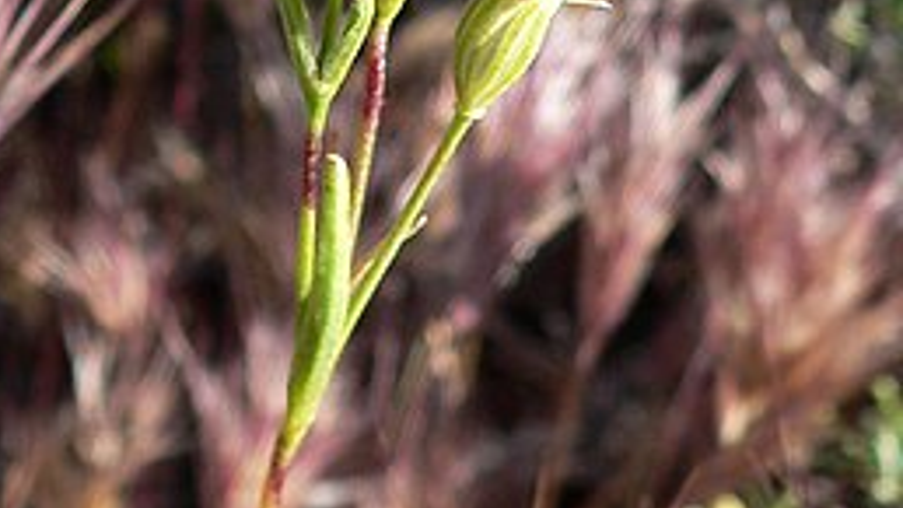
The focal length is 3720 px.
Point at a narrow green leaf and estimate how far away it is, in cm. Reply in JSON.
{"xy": [323, 303], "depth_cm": 16.6}
